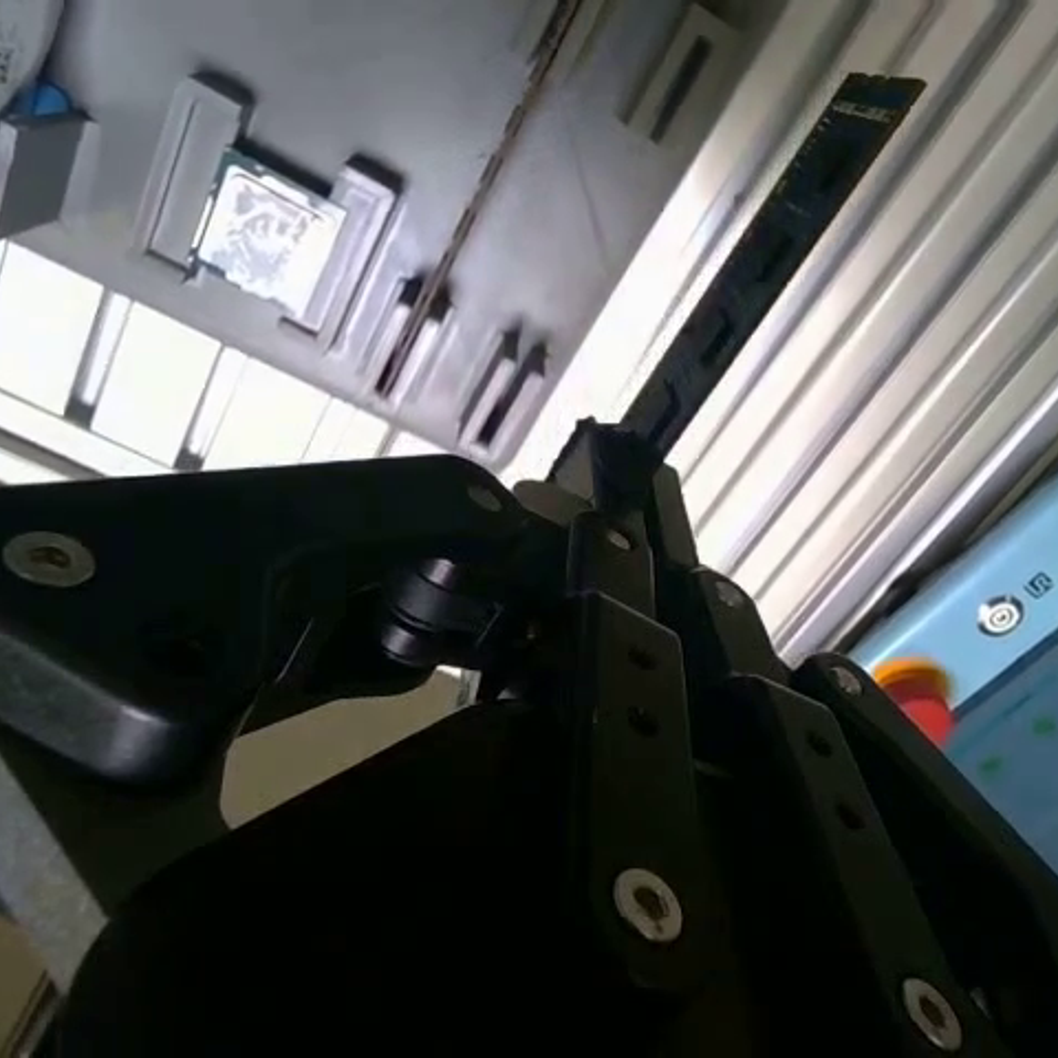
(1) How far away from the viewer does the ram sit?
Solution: ~148 millimeters
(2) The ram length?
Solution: ~71 millimeters
